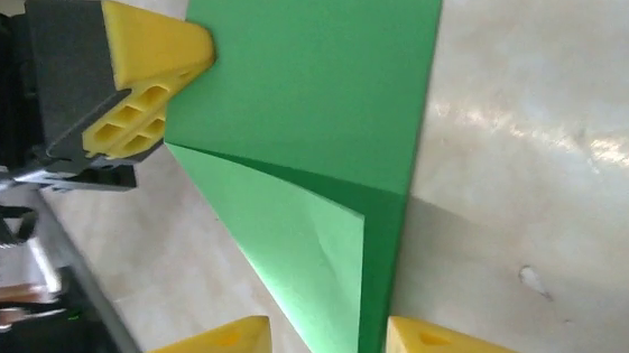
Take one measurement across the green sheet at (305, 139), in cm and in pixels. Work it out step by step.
Real size ≈ 9.8 cm
Endpoints: (168, 116), (412, 158)
Apparent size = √((412 − 168)² + (158 − 116)²) = 248 px
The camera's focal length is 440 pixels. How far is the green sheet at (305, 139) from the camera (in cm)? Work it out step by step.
Distance from the camera = focal length × real size ÷ apparent size = 440 × 9.8 ÷ 248 = 17.4 cm
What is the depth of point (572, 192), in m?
0.125
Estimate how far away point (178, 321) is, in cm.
30.3
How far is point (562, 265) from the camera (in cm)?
12.7
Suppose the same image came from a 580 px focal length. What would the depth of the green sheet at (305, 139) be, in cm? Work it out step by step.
Distance from the camera = focal length × real size ÷ apparent size = 580 × 9.8 ÷ 248 = 22.9 cm
